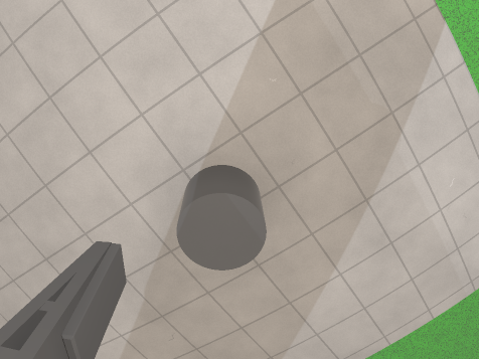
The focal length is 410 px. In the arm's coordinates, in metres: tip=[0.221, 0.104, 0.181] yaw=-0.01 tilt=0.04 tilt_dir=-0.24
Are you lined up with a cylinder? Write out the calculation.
Cylinder: pixel (221, 218)
Spot straight below the gripper: (275, 116)
Gap right in the image ≈ -0.029 m
Gap up in the image ≈ -0.041 m
Image right, in the arm's axes = (cos(yaw), sin(yaw)) = (cos(-0.01), sin(-0.01)) = (1.000, -0.010)
Image up, in the arm's axes = (-sin(yaw), cos(yaw)) = (0.010, 1.000)
Move = gap right × image right + gap up × image up = -0.029 × (1.000, -0.010) + (-0.041) × (0.010, 1.000) = (-0.029, -0.041) m
Goal = tip + move = (0.221, 0.104) + (-0.029, -0.041) = (0.192, 0.063) m
Distance to move = √((-0.029)² + (-0.041)²) = 0.050 m
Lined up (within 0.02 m)? 0.050 ≥ 0.02, so no
